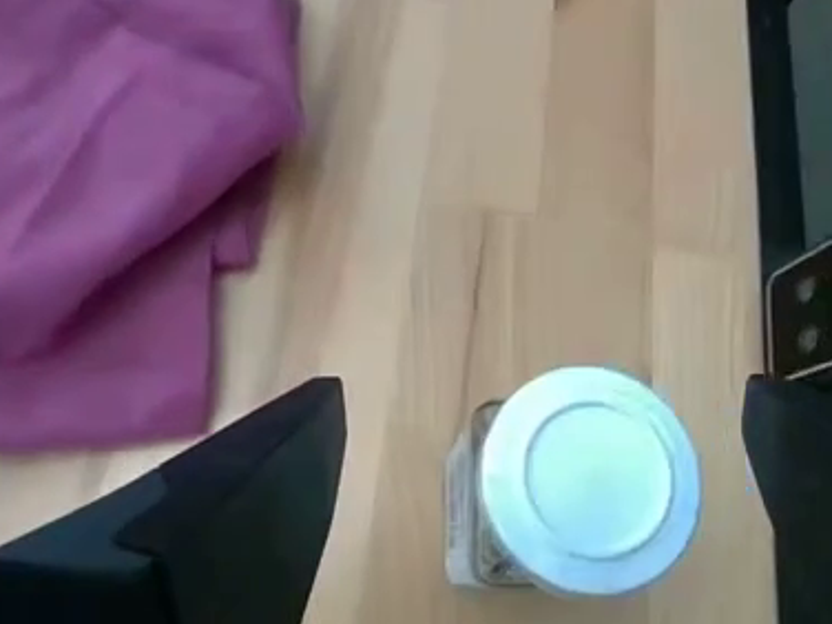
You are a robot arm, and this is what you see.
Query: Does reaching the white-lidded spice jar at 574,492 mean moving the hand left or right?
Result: The answer is right.
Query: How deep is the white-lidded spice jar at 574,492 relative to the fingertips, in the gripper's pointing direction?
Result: Around 0.9 inches to go.
